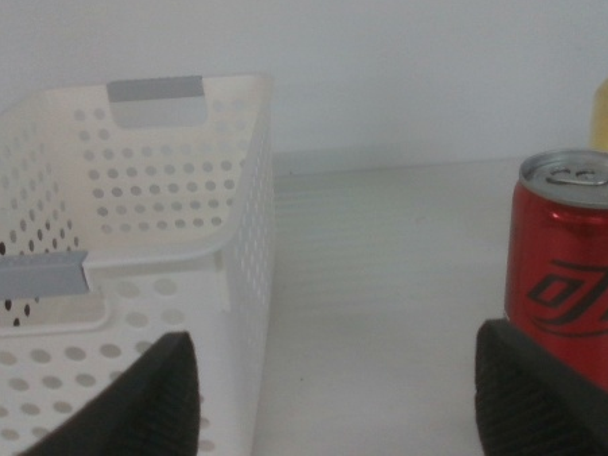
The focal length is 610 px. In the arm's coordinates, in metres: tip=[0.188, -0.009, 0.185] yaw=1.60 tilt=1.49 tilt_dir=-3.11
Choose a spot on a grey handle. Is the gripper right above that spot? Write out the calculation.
Grey handle: pixel (155, 91)
Where the gripper would land: below the image
Error right in the image ~ -0.125 m
Error up in the image ~ 0.347 m
Image right, in the arm's axes = (cos(yaw), sin(yaw)) = (cos(1.60), sin(1.60)) = (-0.029, 1.000)
Image up, in the arm's axes = (-sin(yaw), cos(yaw)) = (-1.000, -0.029)
Move = error right * image right + error up * image up = -0.125 * (-0.029, 1.000) + 0.347 * (-1.000, -0.029) = (-0.343, -0.135) m
New position = tip + move = (0.188, -0.009) + (-0.343, -0.135) = (-0.155, -0.144) m
Distance to move = sqrt((-0.343)**2 + (-0.135)**2) = 0.369 m
Lined up (within 0.02 m)? 0.369 >= 0.02, so no
